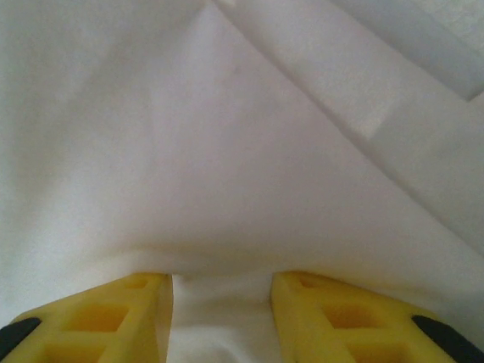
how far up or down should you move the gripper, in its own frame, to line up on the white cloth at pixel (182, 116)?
up by 43 mm
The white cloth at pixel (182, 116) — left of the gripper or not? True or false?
true
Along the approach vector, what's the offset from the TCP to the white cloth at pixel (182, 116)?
17 mm
